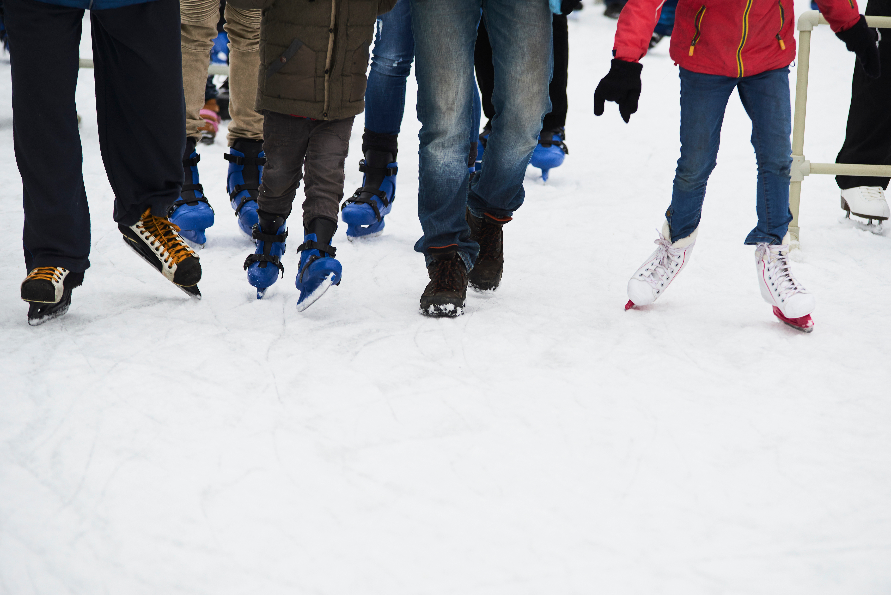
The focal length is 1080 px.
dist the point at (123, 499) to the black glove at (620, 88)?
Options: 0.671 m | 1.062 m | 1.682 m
1.682 m
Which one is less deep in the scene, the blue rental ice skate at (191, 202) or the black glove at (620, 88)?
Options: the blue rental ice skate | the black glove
the black glove
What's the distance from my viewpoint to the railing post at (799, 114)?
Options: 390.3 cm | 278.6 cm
390.3 cm
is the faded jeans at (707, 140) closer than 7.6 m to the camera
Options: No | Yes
Yes
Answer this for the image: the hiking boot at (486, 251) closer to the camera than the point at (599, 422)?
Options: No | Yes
No
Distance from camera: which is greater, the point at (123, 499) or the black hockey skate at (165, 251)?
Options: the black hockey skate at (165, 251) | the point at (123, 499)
the black hockey skate at (165, 251)
